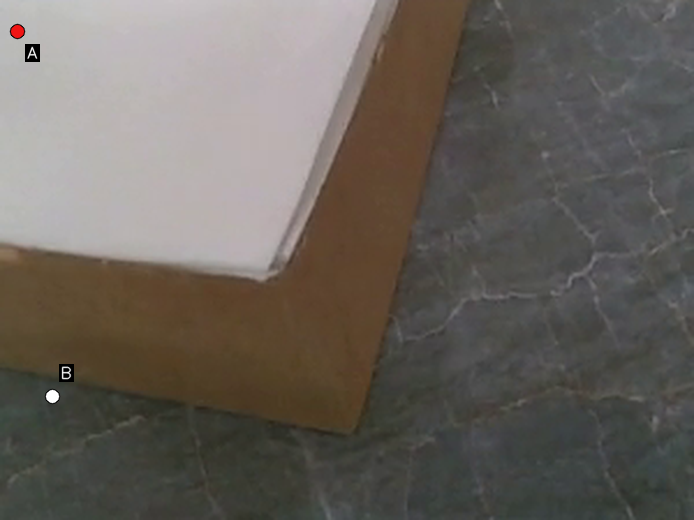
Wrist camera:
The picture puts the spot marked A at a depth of 159mm.
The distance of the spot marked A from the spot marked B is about 74mm.
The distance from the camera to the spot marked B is 188mm.
